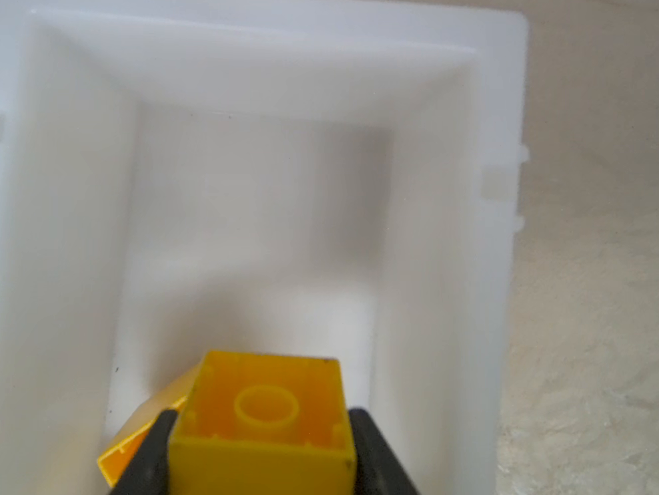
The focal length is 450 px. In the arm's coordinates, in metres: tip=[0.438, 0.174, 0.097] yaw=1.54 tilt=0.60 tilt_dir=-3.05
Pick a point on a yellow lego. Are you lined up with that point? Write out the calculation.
Yellow lego: pixel (260, 442)
Going straight down, the gripper lands at: (259, 441)
Gap right in the image ≈ 0.001 m
Gap up in the image ≈ 0.007 m
Image right, in the arm's axes = (cos(yaw), sin(yaw)) = (cos(1.54), sin(1.54)) = (0.031, 1.000)
Image up, in the arm's axes = (-sin(yaw), cos(yaw)) = (-1.000, 0.031)
Move = gap right · image right + gap up · image up = 0.001 · (0.031, 1.000) + 0.007 · (-1.000, 0.031) = (-0.007, 0.001) m
Goal = tip + move = (0.438, 0.174) + (-0.007, 0.001) = (0.431, 0.175) m
Distance to move = √((-0.007)² + 0.001²) = 0.007 m
Lined up (within 0.02 m)? 0.007 < 0.02, so yes
